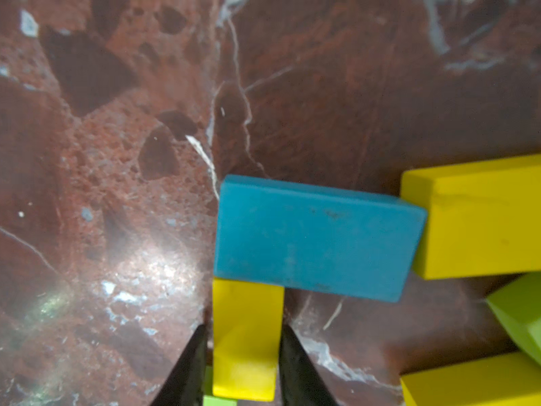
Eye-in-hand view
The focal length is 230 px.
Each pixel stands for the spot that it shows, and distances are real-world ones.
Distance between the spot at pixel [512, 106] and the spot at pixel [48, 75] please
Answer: The vector from the spot at pixel [512, 106] to the spot at pixel [48, 75] has a length of 14.7 cm.
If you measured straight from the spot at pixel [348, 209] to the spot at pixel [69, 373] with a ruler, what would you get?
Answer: The estimated distance from the spot at pixel [69, 373] to the spot at pixel [348, 209] is 14.4 cm.
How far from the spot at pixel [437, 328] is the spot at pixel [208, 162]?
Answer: The spot at pixel [437, 328] lies at a distance from the spot at pixel [208, 162] of about 10.9 cm.
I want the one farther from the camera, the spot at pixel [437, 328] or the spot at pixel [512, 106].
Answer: Between the spot at pixel [437, 328] and the spot at pixel [512, 106], the one lying at greater depth is the spot at pixel [437, 328].
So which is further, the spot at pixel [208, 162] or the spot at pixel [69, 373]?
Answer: Of the spot at pixel [208, 162] and the spot at pixel [69, 373], the one sitting further away is the spot at pixel [69, 373].
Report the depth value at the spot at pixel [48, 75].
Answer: The camera sees the spot at pixel [48, 75] at a depth of 6.7 cm.
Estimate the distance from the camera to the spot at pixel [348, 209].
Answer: The camera depth at the spot at pixel [348, 209] is 6.9 cm.
